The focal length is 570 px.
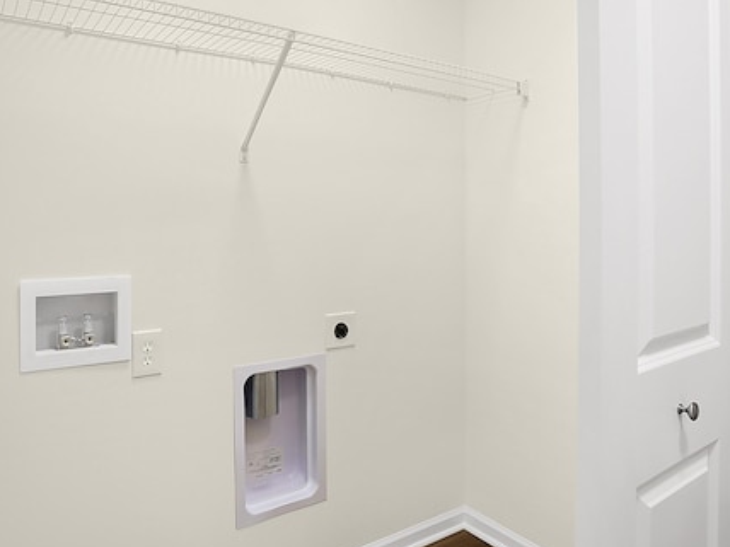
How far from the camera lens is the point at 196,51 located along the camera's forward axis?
66.1 inches

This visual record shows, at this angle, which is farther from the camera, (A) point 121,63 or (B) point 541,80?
(B) point 541,80

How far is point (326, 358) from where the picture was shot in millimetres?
2016

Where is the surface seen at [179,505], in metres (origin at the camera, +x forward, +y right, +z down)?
(1.73, -0.56, 0.70)

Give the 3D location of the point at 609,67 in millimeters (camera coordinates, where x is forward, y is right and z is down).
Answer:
(850, 365, -308)

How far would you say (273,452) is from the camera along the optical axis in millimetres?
1993

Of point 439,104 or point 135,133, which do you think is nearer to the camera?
point 135,133

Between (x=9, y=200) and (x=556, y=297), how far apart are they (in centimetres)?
172

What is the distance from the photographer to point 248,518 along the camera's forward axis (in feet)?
6.11

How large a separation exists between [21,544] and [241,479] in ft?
1.99

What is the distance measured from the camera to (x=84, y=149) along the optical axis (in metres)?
1.53

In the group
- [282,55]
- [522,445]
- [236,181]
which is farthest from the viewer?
[522,445]

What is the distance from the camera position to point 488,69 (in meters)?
2.26

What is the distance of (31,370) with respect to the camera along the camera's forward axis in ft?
4.83

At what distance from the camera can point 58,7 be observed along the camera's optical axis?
4.84 feet

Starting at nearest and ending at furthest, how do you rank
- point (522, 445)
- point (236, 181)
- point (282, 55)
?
point (282, 55), point (236, 181), point (522, 445)

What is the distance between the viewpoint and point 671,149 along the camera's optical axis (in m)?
0.96

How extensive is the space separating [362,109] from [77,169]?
0.98 m

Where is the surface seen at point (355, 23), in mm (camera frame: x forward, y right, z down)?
(2029, -34, -897)

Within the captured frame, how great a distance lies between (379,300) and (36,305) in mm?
1124

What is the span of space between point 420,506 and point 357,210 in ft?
4.00

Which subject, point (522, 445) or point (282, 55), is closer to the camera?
point (282, 55)

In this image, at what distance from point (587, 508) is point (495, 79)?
5.63ft
